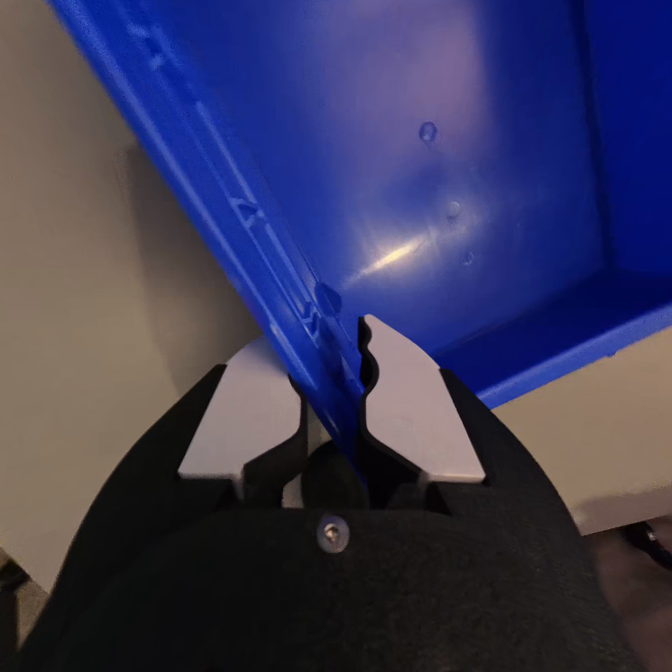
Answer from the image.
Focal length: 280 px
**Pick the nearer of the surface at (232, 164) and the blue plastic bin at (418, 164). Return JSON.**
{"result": "surface at (232, 164)"}

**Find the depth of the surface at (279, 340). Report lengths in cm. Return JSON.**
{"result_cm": 8.4}

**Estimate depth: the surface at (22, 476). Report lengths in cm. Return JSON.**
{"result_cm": 20.8}

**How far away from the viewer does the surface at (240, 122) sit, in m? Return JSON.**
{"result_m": 0.139}

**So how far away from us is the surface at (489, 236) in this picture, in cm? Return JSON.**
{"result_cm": 17.5}

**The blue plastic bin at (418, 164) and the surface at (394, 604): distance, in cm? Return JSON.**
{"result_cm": 18.2}

